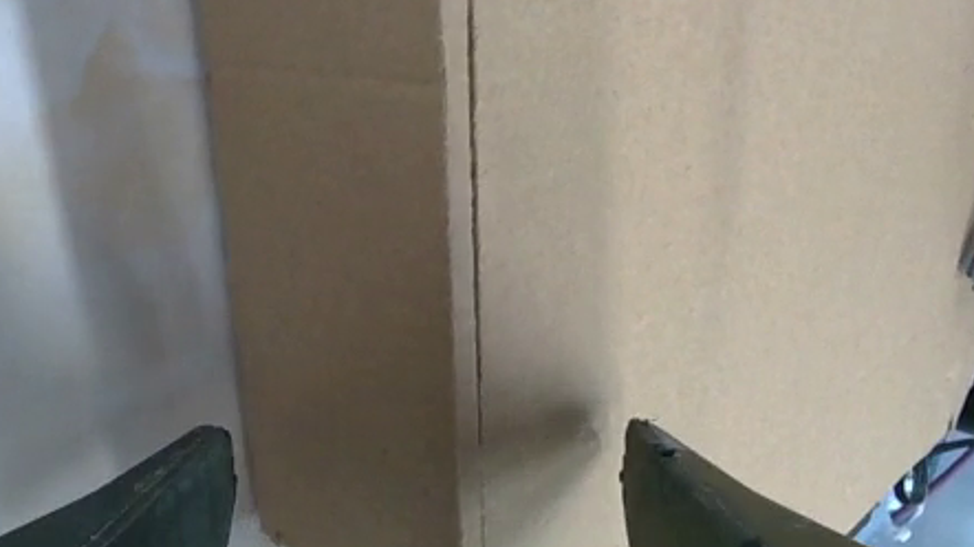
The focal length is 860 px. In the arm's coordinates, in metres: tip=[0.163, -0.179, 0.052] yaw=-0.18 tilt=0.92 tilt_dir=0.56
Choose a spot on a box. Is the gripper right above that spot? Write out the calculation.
Box: pixel (615, 106)
Spot straight below the gripper: (424, 445)
Offset right in the picture ≈ 0.021 m
Offset up in the picture ≈ 0.057 m
Picture right, in the arm's axes = (cos(yaw), sin(yaw)) = (cos(-0.18), sin(-0.18)) = (0.984, -0.179)
Picture up, in the arm's axes = (-sin(yaw), cos(yaw)) = (0.179, 0.984)
Move = offset right × picture right + offset up × picture up = 0.021 × (0.984, -0.179) + 0.057 × (0.179, 0.984) = (0.031, 0.052) m
New position = tip + move = (0.163, -0.179) + (0.031, 0.052) = (0.194, -0.127) m
Distance to move = √(0.031² + 0.052²) = 0.061 m
Lined up (within 0.02 m)? 0.061 ≥ 0.02, so no
